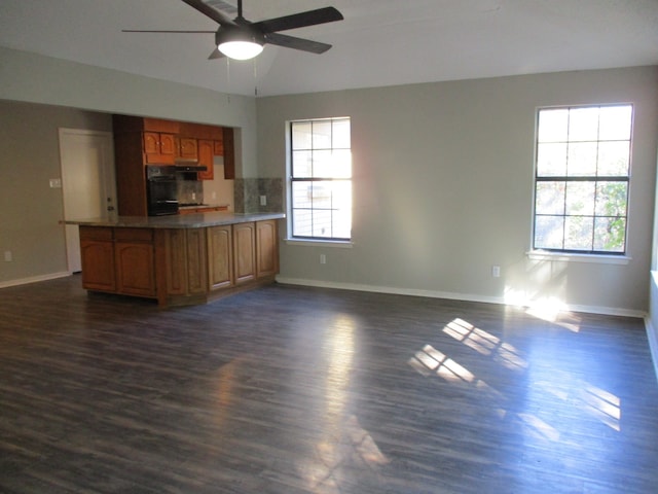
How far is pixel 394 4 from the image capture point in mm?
4508

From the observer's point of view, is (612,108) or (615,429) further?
(612,108)

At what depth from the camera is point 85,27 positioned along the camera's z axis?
4.55 m

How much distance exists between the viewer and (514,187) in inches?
216

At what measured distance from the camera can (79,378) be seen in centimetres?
360

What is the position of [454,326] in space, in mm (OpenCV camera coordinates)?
(1179, 746, 4793)

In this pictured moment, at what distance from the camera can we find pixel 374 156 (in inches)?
243

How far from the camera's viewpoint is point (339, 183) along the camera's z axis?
6.50m

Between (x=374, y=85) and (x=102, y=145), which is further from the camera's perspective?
(x=102, y=145)

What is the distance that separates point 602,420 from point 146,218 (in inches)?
196

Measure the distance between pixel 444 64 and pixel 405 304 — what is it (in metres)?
2.61

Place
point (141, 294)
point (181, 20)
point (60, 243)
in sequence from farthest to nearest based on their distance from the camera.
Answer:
point (60, 243)
point (141, 294)
point (181, 20)

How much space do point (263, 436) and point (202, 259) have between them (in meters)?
3.17

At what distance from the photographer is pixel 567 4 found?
13.6 ft

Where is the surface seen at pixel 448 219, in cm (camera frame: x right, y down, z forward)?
(137, -31, 585)

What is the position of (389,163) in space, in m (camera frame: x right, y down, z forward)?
(0.72, -1.00, 6.10)

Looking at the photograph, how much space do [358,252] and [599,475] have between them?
425 cm

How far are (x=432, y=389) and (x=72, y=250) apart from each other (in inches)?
236

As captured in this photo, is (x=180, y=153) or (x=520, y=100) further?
(x=180, y=153)

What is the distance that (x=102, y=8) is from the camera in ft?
14.3

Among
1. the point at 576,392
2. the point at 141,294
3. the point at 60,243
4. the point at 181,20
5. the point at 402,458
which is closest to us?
the point at 402,458

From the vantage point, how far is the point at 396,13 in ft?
15.4

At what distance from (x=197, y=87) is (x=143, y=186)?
203cm
